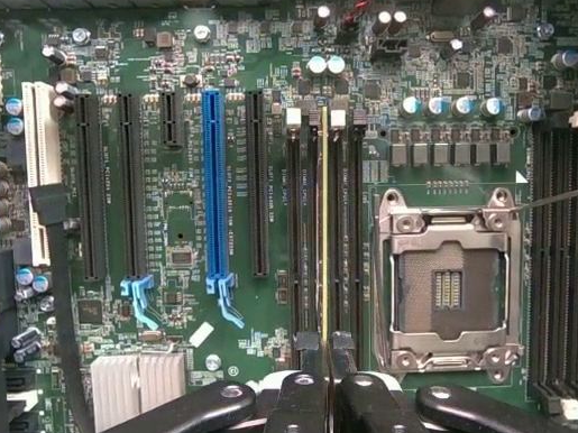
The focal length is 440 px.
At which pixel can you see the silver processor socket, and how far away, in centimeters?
[447,279], 22.4 centimeters

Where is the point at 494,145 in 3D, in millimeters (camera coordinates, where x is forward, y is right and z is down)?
(218, 103, -36)

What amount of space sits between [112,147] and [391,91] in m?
0.14

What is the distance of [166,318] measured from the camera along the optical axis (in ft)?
0.75

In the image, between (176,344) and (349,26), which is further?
(176,344)

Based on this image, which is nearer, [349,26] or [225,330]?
[349,26]

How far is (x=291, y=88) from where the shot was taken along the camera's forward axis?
219 mm

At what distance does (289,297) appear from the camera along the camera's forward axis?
8.97 inches

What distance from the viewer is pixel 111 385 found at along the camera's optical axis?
22.3 centimetres

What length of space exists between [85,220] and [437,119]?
0.594 feet

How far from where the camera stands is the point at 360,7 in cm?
19.0

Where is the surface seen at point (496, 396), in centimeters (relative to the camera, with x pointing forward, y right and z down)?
(23.2, 11.1, 9.6)

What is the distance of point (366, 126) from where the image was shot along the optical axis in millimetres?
203

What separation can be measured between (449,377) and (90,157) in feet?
0.71

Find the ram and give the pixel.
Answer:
(324, 228)

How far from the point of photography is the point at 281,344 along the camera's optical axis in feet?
0.76

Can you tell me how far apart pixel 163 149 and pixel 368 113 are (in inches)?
4.11

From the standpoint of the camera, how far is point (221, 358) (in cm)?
23.1
